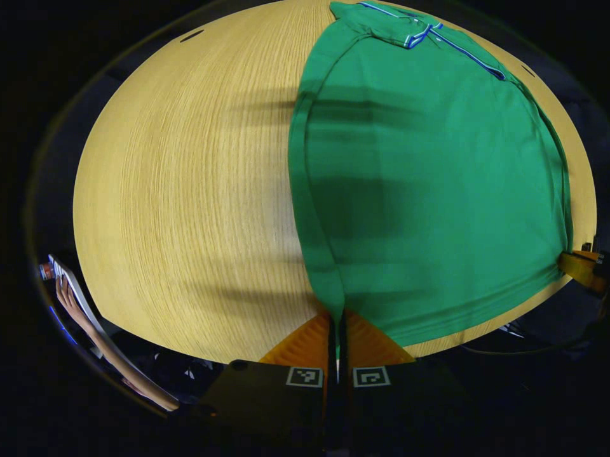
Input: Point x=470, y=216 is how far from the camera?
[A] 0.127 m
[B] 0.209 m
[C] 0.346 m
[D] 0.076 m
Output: [A]
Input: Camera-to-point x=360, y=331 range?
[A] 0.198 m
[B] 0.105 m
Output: [B]
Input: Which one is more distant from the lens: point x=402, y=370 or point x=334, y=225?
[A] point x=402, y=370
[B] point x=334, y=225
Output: [B]
